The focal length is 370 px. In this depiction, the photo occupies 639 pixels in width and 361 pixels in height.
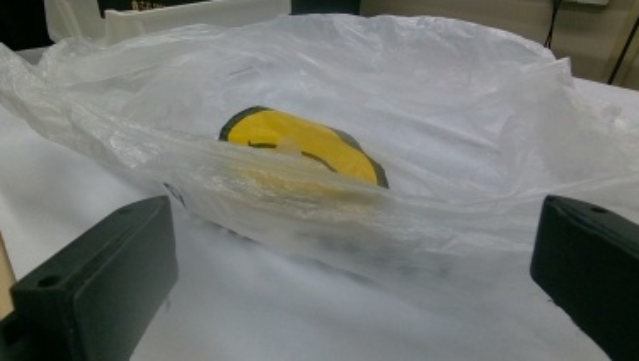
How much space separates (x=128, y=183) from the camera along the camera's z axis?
0.850 ft

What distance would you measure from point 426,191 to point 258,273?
11.8cm

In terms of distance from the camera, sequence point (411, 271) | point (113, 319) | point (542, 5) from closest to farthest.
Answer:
point (113, 319) < point (411, 271) < point (542, 5)

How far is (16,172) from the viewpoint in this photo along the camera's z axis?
0.899 ft

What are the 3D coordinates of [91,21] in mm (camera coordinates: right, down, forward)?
(-337, -235, 544)

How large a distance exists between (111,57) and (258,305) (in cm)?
20.8

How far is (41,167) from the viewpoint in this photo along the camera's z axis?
279 millimetres

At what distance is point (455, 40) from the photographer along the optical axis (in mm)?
249

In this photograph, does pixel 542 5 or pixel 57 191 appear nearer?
pixel 57 191

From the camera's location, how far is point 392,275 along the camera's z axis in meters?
0.19

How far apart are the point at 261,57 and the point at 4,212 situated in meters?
0.20

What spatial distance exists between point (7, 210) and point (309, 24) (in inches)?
9.71

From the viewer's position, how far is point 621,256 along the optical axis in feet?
0.22

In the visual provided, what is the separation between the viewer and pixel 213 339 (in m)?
0.16

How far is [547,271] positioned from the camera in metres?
0.09

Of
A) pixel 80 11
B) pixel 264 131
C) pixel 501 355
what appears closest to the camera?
pixel 501 355

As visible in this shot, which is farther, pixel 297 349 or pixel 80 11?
pixel 80 11

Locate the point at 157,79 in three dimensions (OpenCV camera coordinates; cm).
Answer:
(-12.1, -7.6, 27.6)

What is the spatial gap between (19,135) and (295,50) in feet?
0.83

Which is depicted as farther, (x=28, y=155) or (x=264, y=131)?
(x=28, y=155)

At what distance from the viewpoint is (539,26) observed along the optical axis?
1345mm

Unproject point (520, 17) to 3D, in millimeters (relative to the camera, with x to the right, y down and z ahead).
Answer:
(748, -606, 1373)

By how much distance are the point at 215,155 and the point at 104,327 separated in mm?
113
